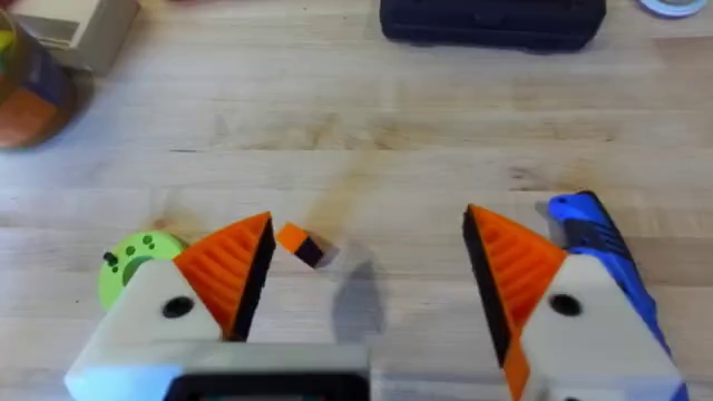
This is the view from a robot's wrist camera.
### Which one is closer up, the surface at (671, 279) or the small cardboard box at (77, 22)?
surface at (671, 279)

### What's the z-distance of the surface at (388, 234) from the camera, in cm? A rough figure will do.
41

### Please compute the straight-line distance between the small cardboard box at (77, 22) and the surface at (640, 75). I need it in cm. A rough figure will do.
63

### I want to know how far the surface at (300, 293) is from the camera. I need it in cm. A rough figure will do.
40

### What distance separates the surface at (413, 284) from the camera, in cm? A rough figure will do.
39

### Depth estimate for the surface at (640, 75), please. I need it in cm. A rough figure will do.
45

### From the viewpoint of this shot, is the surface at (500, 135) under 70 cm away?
yes

